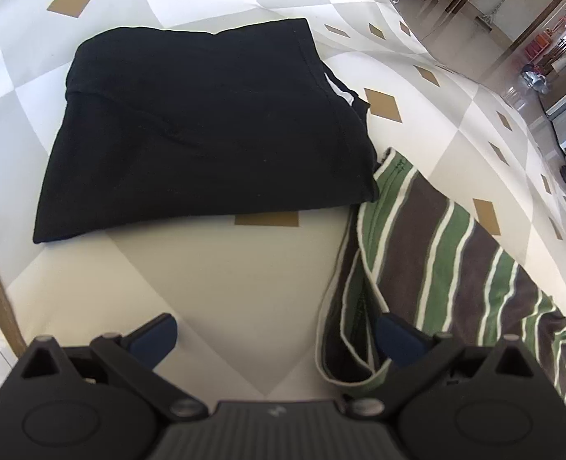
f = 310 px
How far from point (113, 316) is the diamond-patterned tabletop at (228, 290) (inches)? 2.8 in
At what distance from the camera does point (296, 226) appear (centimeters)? 20.4 cm
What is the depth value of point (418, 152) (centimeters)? 28.8 cm
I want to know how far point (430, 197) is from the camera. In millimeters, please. 243 mm
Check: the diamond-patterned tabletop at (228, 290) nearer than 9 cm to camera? No
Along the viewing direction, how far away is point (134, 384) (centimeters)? 6.3 cm
